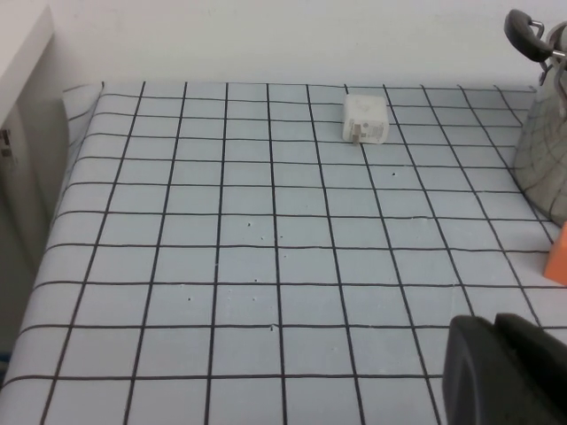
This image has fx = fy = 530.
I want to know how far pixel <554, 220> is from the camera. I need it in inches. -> 19
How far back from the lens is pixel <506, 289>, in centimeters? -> 42
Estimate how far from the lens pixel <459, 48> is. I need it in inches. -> 26
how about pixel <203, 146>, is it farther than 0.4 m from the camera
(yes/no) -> yes
